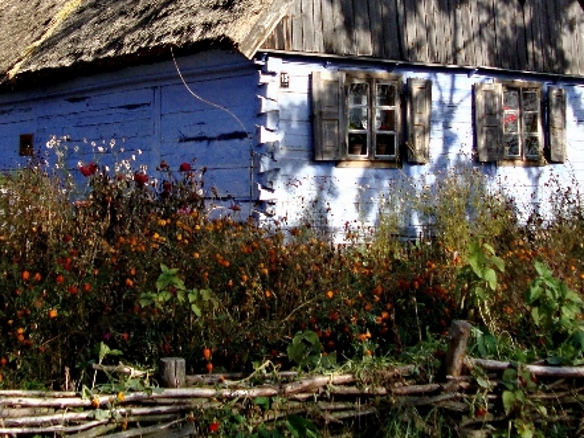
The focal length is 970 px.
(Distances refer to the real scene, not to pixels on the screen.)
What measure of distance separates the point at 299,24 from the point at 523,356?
5398 mm

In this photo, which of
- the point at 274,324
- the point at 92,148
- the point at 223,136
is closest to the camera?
the point at 274,324

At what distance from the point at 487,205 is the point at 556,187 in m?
3.91

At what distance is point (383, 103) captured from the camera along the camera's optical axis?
10.7 m

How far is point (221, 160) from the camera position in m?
10.2

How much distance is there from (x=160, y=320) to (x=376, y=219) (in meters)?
5.37

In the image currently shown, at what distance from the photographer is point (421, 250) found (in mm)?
7269

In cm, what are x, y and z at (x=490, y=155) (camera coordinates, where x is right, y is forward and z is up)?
(236, 1149, 76)

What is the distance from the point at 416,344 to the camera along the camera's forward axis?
5.84m

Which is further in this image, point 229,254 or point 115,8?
point 115,8

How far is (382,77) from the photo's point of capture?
34.8ft

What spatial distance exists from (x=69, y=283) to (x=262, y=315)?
46.0 inches

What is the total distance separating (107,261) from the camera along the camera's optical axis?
18.5ft

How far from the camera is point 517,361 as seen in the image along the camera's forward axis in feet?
17.3

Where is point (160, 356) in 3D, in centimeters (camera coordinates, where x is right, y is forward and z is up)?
(-69, 517, -73)

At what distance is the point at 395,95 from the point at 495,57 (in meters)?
1.67

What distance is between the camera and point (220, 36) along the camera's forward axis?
29.6 feet

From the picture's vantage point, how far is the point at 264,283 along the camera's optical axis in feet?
19.5

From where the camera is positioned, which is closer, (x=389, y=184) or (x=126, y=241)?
(x=126, y=241)

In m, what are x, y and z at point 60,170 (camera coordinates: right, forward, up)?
(-2.37, 9.87, 0.50)

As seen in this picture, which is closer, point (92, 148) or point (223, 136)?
point (223, 136)

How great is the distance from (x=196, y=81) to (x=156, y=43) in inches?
30.7

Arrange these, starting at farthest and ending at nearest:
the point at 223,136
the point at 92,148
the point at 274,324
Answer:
the point at 92,148 → the point at 223,136 → the point at 274,324
